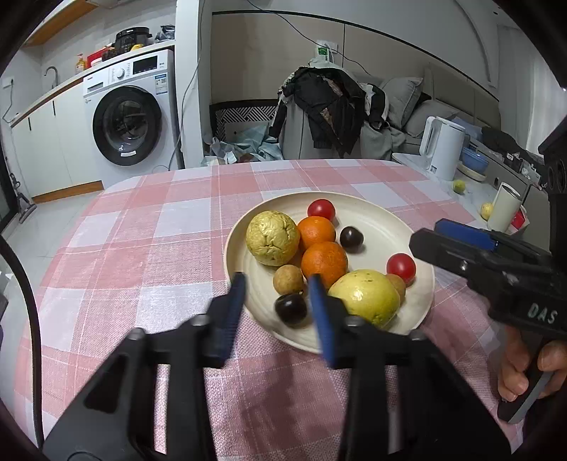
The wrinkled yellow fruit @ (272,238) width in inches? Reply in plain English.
A gripper closing on the wrinkled yellow fruit @ (272,238) needs an opening of about 1.8 inches.
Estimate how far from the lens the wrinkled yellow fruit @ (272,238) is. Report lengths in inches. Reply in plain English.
Relative to the camera, the wrinkled yellow fruit @ (272,238) sits at a depth of 6.8 inches.
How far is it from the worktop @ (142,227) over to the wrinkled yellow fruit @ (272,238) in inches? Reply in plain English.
Taking depth into account, the worktop @ (142,227) and the wrinkled yellow fruit @ (272,238) are 7.3 inches apart.
